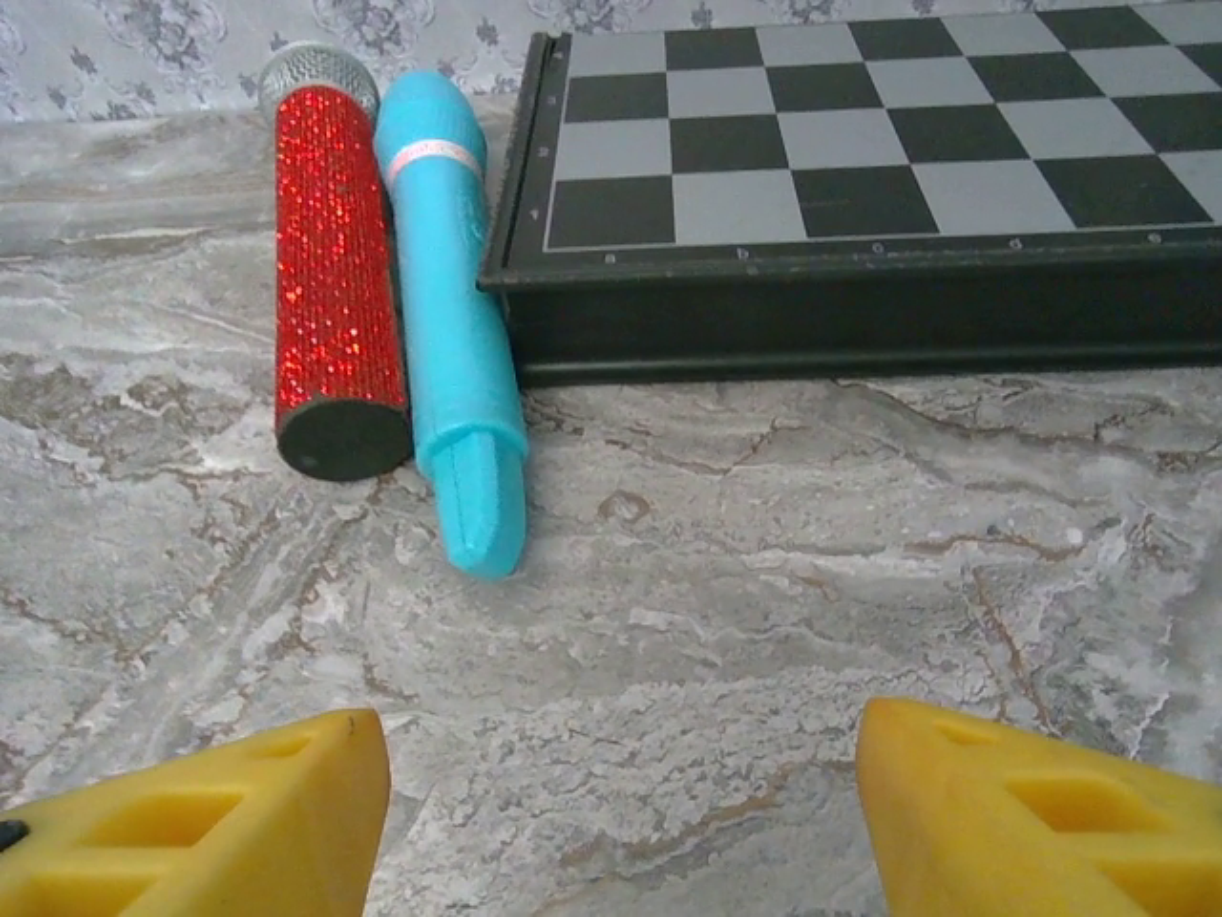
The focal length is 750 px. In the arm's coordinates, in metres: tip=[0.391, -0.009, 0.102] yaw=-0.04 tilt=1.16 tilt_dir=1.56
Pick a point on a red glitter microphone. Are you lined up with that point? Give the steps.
Red glitter microphone: at (340, 377)
Going straight down, the gripper lands at: (649, 890)
Offset right in the picture ~ -0.081 m
Offset up in the picture ~ 0.122 m
Picture right, in the arm's axes = (cos(yaw), sin(yaw)) = (cos(-0.04), sin(-0.04)) = (0.999, -0.040)
Picture up, in the arm's axes = (-sin(yaw), cos(yaw)) = (0.040, 0.999)
Move = offset right * picture right + offset up * picture up = -0.081 * (0.999, -0.040) + 0.122 * (0.040, 0.999) = (-0.076, 0.125) m
Target = tip + move = (0.391, -0.009) + (-0.076, 0.125) = (0.315, 0.116) m
Length of the move = sqrt((-0.076)**2 + 0.125**2) = 0.146 m
Lined up (within 0.02 m)? 0.146 >= 0.02, so no
